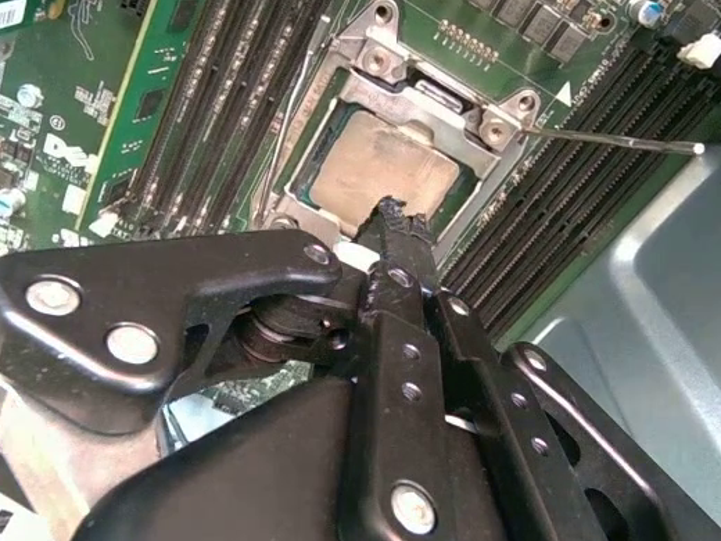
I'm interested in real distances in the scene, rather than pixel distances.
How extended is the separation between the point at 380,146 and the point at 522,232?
65mm

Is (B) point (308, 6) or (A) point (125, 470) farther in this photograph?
(B) point (308, 6)

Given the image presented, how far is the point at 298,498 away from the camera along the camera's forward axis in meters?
0.063

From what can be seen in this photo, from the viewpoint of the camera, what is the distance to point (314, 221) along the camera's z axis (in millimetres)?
204

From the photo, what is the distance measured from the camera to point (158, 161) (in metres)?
0.195

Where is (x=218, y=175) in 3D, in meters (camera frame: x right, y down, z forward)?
(-0.052, -0.035, 0.201)

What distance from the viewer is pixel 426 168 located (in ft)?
0.625

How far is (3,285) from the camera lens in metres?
0.065

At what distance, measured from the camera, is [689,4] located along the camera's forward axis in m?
0.162

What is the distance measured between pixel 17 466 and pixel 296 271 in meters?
0.054

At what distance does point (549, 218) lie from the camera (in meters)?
0.207

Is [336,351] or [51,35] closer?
[336,351]

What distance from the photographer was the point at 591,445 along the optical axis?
0.334 ft

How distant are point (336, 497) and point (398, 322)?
3.9 centimetres

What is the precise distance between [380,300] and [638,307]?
123 millimetres

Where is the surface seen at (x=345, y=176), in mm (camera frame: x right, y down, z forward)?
(-5, -33, 193)

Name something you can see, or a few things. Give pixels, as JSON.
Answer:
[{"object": "thin silvery locking lever", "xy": [621, 140]}]

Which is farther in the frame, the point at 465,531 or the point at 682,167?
the point at 682,167
